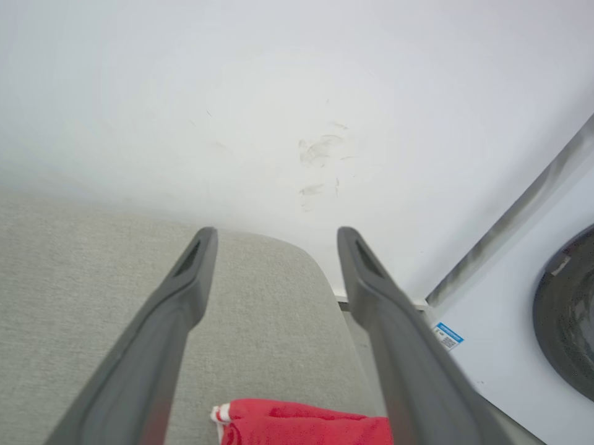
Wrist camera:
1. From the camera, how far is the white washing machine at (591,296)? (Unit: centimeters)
63.6 cm
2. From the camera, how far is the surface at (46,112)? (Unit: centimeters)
44.2 cm
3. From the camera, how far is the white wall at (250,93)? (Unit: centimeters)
48.9 cm
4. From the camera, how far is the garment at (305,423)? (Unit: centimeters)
23.7 cm
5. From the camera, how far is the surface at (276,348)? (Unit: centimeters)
32.1 cm
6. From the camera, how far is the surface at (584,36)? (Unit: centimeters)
52.6 cm
